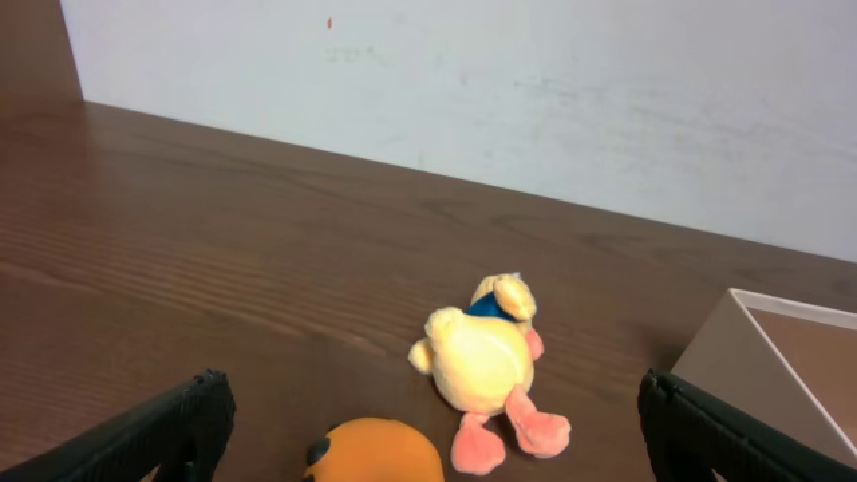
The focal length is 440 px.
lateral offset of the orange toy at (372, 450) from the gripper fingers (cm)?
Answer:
left by 2.6 cm
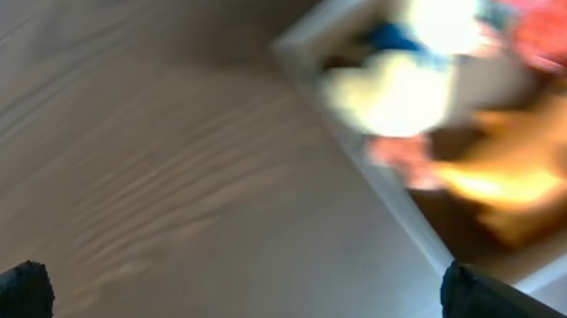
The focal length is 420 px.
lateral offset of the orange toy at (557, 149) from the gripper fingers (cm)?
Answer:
right by 20.7 cm
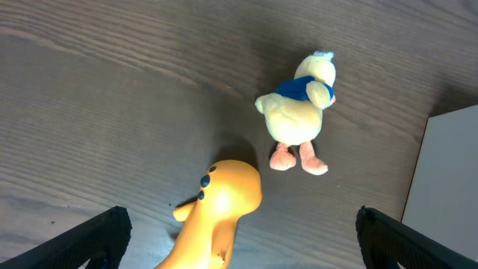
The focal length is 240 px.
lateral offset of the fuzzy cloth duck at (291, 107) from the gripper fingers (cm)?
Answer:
right by 5.4 cm
